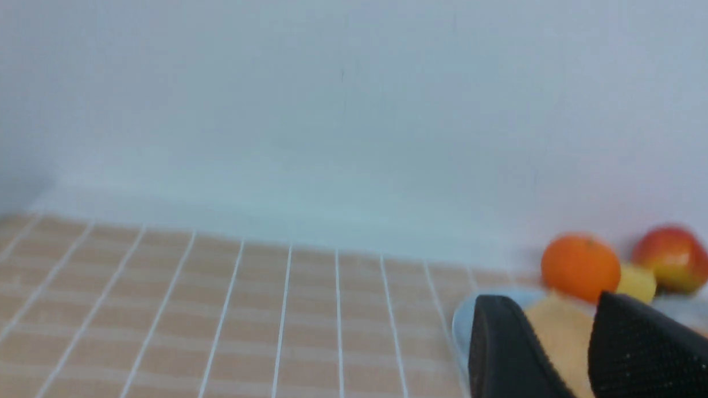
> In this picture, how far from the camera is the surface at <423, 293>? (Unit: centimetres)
49.7 cm.
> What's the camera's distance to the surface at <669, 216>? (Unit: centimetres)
60.3 cm.
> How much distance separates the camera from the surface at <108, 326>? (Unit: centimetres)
38.2 cm.
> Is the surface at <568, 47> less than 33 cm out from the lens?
No.
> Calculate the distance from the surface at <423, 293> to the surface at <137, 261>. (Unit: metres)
0.263 m.
